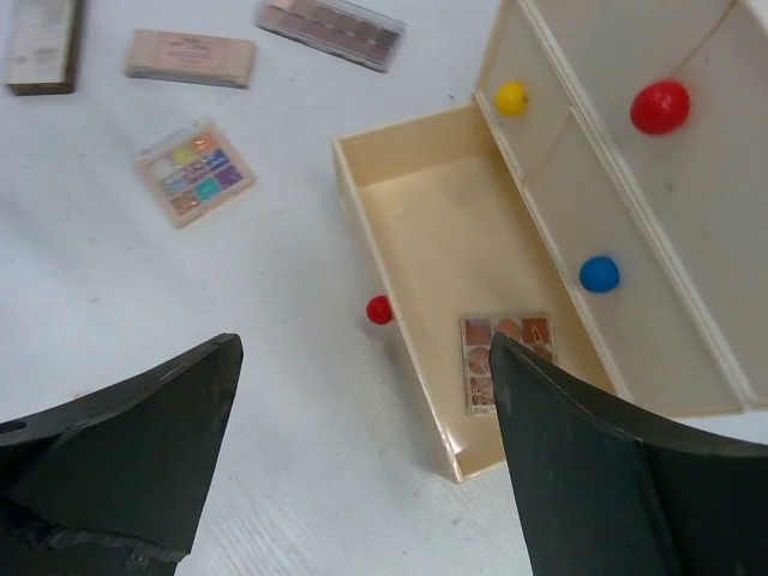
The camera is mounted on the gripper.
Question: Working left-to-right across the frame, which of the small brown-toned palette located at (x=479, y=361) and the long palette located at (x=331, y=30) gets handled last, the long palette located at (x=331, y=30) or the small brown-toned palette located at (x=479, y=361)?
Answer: the small brown-toned palette

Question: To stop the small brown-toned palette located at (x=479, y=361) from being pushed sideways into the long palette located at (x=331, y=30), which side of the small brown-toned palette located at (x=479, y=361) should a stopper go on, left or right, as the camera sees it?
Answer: left

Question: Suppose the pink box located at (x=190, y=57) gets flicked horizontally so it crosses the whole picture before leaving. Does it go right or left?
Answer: right

